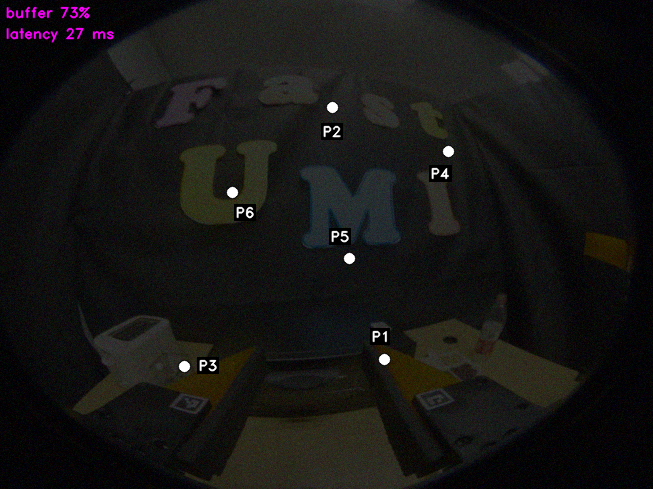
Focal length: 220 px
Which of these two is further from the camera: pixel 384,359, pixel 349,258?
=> pixel 349,258
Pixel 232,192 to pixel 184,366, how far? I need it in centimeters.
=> 64.3
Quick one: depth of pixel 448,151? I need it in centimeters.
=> 97.7
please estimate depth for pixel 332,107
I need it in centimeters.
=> 84.1
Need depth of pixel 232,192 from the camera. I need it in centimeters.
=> 70.4
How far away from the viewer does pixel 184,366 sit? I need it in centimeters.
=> 35.4
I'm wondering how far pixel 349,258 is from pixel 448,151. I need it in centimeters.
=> 90.2
